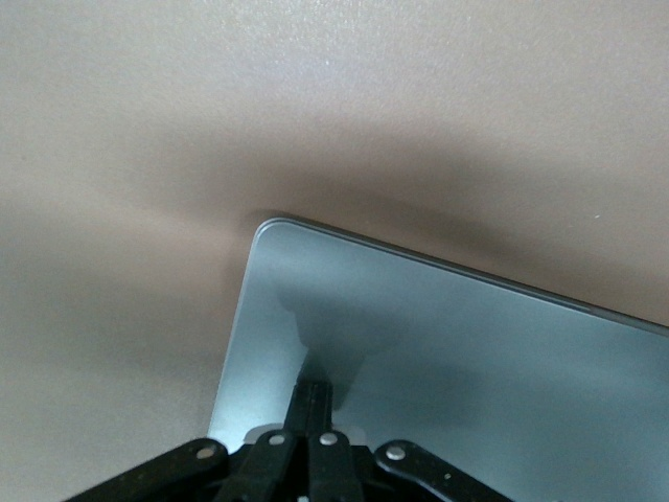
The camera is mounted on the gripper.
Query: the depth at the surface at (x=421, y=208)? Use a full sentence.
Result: Seen from the camera, the surface at (x=421, y=208) lies at a depth of 14.1 cm.
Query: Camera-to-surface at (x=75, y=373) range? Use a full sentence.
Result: Relative to the camera, the surface at (x=75, y=373) sits at a depth of 16.8 cm.
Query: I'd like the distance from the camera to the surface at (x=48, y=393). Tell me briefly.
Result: The scene depth at the surface at (x=48, y=393) is 17.2 cm.
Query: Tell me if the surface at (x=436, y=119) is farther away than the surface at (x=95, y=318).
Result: Nope.
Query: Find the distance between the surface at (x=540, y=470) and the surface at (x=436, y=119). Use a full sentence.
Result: A straight line from the surface at (x=540, y=470) to the surface at (x=436, y=119) would be 16.2 cm long.
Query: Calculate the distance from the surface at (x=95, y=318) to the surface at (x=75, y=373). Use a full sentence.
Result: The straight-line distance between the surface at (x=95, y=318) and the surface at (x=75, y=373) is 3.0 cm.
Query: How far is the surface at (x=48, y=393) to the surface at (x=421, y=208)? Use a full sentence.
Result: The distance separating the surface at (x=48, y=393) and the surface at (x=421, y=208) is roughly 17.4 cm.
